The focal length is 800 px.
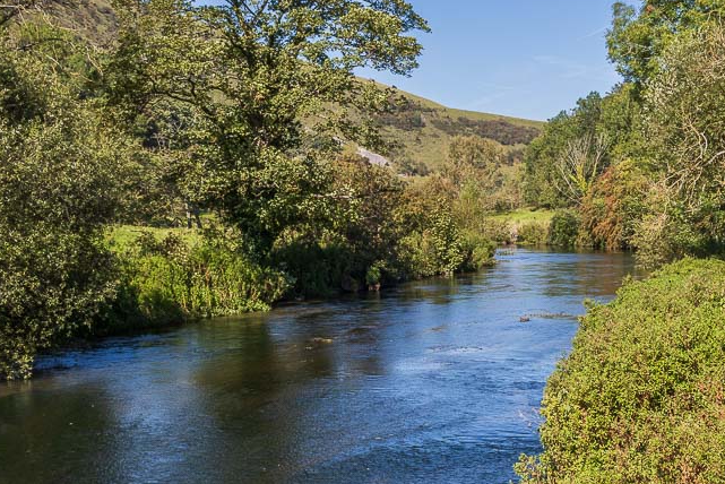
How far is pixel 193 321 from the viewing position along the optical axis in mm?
30191

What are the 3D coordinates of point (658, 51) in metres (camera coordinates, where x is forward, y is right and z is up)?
(39.79, 15.04, 9.67)

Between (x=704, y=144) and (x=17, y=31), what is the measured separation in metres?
36.0

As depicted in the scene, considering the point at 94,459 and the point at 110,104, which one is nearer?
the point at 94,459

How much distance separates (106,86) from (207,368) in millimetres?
15908

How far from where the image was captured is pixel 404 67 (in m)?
31.9

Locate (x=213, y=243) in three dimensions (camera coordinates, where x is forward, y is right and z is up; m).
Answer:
(33.39, -6.11, -0.07)

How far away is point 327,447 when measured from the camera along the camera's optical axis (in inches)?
554

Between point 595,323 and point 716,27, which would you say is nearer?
point 595,323

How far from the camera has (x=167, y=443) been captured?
1458cm

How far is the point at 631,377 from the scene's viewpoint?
30.2ft

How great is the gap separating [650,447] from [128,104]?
94.0 ft

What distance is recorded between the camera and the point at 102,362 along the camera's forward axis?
73.3 ft

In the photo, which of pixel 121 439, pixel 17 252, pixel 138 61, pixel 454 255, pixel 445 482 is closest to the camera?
pixel 445 482

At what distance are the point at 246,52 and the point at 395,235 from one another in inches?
599

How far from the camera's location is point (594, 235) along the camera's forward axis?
7219cm

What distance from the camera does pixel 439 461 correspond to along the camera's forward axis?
12899 mm

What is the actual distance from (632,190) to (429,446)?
5028 centimetres

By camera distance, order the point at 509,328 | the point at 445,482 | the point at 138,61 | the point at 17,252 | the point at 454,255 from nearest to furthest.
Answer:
the point at 445,482
the point at 17,252
the point at 509,328
the point at 138,61
the point at 454,255

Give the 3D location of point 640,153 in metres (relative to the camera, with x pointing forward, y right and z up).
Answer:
(40.98, 14.50, 4.63)

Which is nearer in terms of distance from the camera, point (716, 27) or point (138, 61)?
point (716, 27)

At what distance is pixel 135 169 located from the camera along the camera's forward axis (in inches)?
967

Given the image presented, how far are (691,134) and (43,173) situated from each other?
1726 cm
